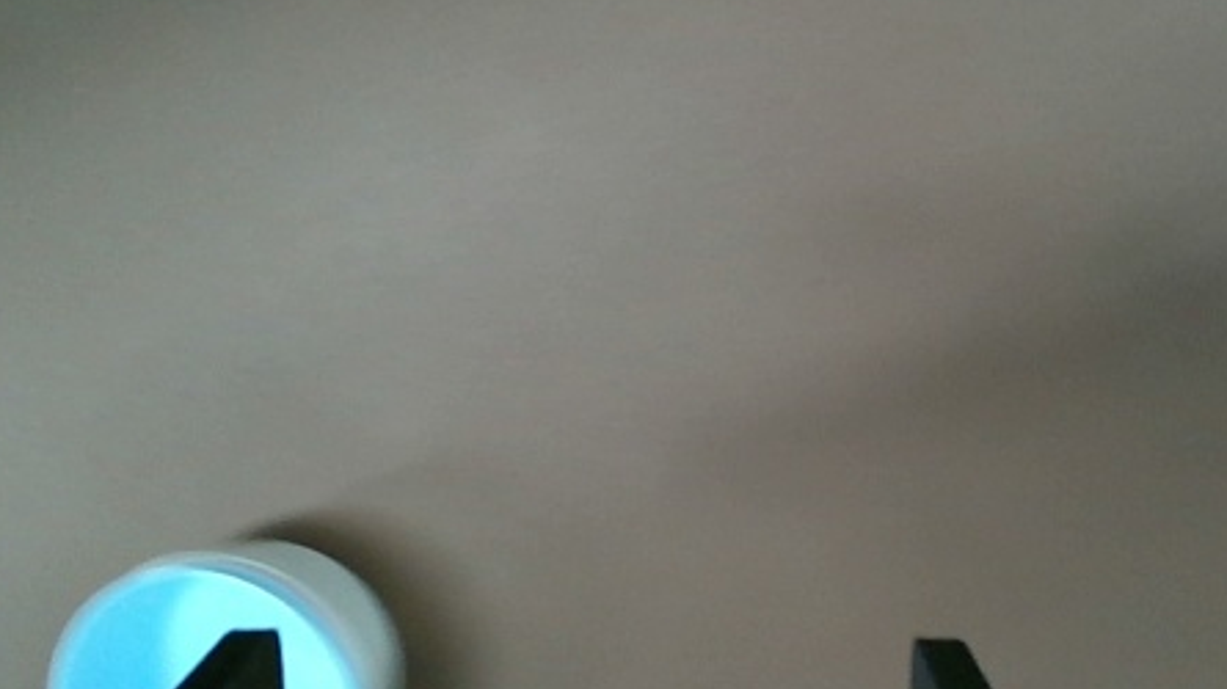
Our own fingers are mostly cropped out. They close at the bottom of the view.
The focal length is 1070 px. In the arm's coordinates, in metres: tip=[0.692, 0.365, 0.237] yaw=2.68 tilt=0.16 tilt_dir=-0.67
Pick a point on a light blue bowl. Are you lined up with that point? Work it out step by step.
Light blue bowl: pixel (128, 649)
Spot straight below the gripper: (742, 374)
Gap right in the image ≈ -0.235 m
Gap up in the image ≈ -0.103 m
Image right, in the arm's axes = (cos(yaw), sin(yaw)) = (cos(2.68), sin(2.68)) = (-0.895, 0.445)
Image up, in the arm's axes = (-sin(yaw), cos(yaw)) = (-0.445, -0.895)
Move = gap right × image right + gap up × image up = -0.235 × (-0.895, 0.445) + (-0.103) × (-0.445, -0.895) = (0.256, -0.012) m
Target = tip + move = (0.692, 0.365) + (0.256, -0.012) = (0.948, 0.353) m
Distance to move = √(0.256² + (-0.012)²) = 0.256 m
Lined up (within 0.02 m)? 0.256 ≥ 0.02, so no
